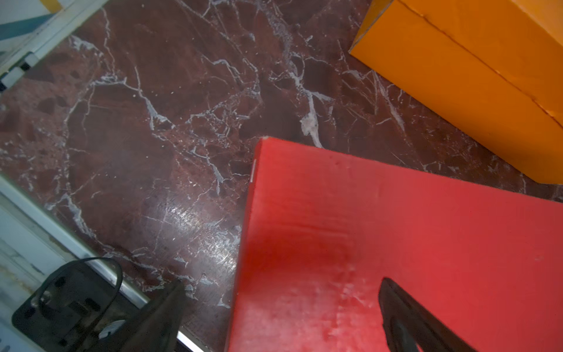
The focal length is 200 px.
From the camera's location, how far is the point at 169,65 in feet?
0.68

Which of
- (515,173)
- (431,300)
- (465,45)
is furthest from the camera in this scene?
(515,173)

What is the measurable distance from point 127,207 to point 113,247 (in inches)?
1.60

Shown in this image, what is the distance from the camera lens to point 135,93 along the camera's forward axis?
7.93 inches

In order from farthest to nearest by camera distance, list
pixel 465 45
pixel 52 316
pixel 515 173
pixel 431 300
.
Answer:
1. pixel 515 173
2. pixel 52 316
3. pixel 465 45
4. pixel 431 300

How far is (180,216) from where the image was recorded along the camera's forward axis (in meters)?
0.21

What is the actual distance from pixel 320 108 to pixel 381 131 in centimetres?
8.3

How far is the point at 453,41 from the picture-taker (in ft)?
0.54

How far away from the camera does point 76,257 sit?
0.639 feet

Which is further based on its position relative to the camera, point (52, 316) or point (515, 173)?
point (515, 173)

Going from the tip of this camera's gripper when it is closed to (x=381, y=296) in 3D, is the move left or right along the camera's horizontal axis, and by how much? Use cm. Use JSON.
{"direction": "right", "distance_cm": 4.7}

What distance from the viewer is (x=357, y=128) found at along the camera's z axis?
0.24 meters

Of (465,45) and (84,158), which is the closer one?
(465,45)

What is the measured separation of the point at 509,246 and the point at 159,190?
296 mm

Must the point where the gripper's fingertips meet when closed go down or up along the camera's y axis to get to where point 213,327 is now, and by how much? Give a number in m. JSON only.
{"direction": "down", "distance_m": 0.108}

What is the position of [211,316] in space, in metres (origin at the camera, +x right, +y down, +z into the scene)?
(-0.077, 0.147, 0.219)

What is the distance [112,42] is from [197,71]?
8.3 cm

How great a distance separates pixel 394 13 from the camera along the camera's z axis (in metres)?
0.17

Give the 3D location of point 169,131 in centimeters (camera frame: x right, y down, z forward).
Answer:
(-11.8, -4.3, 20.8)

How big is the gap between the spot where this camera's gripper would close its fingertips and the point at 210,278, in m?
0.16

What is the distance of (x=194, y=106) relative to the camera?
0.692 ft

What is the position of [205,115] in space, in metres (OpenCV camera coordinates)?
(-0.082, -0.060, 0.213)

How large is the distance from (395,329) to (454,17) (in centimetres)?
20.2

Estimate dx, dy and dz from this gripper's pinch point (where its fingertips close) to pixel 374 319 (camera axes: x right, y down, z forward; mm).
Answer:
(53, 26, 17)

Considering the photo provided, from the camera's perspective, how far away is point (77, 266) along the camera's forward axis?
190 mm

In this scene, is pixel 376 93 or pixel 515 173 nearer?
pixel 376 93

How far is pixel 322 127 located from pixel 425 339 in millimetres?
199
